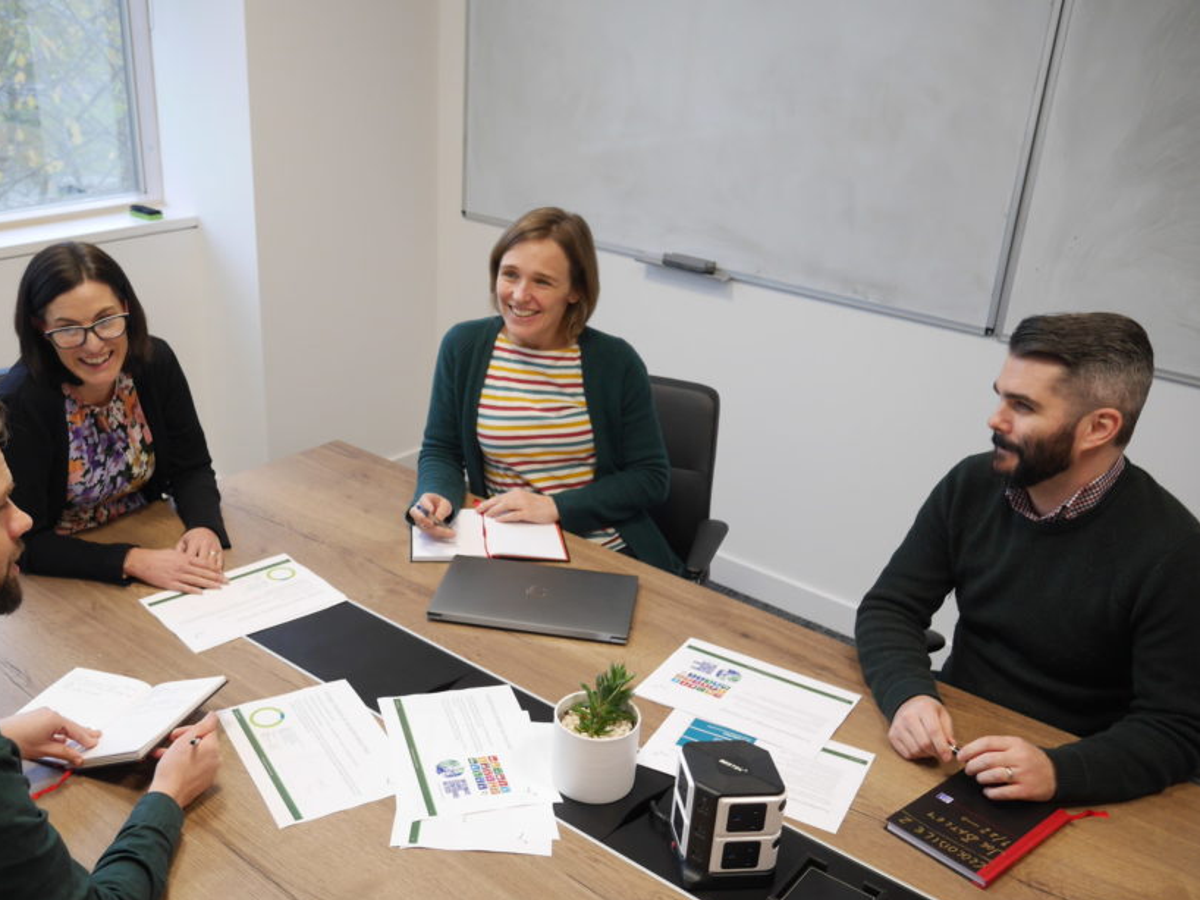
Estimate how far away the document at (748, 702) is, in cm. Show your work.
Edges: (656, 667), (837, 730)
Real size: about 30.3 cm
Size in pixels = sqrt((837 - 656)^2 + (730 - 667)^2) = 192 px
Focal length: about 1190 px
Distance = focal length * real size / size in pixels = 1190 * 30.3 / 192 = 187.8 cm
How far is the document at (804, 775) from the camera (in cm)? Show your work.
Edges: (652, 734), (857, 794)
Real size: about 31.2 cm
Size in pixels = sqrt((857 - 652)^2 + (794 - 734)^2) = 214 px
Distance = focal length * real size / size in pixels = 1190 * 31.2 / 214 = 173.5 cm
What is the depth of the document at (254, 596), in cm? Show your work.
Edges: (140, 602), (345, 596)
Real size: about 36.2 cm
Size in pixels = sqrt((345 - 140)^2 + (602 - 596)^2) = 205 px
Distance = focal length * real size / size in pixels = 1190 * 36.2 / 205 = 210.1 cm
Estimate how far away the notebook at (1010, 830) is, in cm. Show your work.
Edges: (886, 828), (1106, 812)
Real size: about 29.9 cm
Size in pixels = sqrt((1106 - 886)^2 + (828 - 812)^2) = 221 px
Distance = focal length * real size / size in pixels = 1190 * 29.9 / 221 = 161.0 cm
